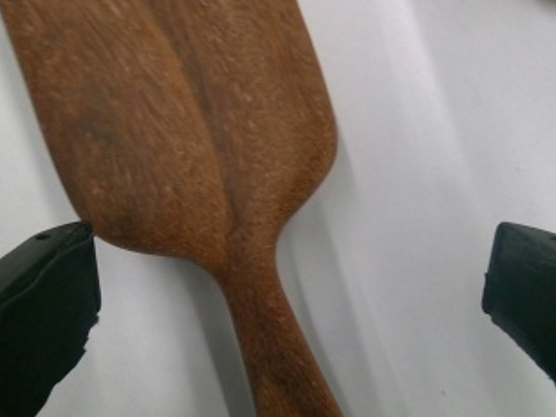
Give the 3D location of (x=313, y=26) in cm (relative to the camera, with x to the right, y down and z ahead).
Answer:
(1.4, -7.2, 15.6)

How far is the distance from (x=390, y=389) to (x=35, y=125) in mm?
158

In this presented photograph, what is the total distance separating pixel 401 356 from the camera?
14.0cm

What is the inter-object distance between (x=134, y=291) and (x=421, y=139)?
0.120 metres

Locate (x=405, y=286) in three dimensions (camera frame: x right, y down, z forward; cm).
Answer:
(4.5, 2.8, 14.4)

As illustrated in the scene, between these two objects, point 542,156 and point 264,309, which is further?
point 542,156

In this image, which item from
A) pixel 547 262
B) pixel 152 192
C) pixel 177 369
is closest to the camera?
pixel 547 262

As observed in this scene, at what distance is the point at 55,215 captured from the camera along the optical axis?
13.5 cm

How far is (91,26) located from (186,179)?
0.153ft

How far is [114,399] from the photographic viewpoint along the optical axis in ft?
0.419

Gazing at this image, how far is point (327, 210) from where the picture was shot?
5.70 inches

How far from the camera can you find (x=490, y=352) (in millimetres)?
143

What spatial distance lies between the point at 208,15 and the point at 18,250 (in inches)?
2.96

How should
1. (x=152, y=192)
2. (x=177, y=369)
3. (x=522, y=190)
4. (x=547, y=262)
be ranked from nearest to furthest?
(x=547, y=262)
(x=152, y=192)
(x=177, y=369)
(x=522, y=190)

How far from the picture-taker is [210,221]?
0.326 ft

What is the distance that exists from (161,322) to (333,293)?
0.199 ft

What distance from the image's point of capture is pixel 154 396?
129 mm

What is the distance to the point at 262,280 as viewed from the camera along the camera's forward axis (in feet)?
0.339

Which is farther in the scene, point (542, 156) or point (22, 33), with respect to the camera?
point (542, 156)

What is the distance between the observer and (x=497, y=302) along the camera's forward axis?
0.085 meters

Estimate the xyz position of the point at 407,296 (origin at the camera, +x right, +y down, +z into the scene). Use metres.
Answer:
(0.046, 0.032, 0.143)

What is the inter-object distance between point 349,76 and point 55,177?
11.7 centimetres

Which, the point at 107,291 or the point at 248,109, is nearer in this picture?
the point at 248,109
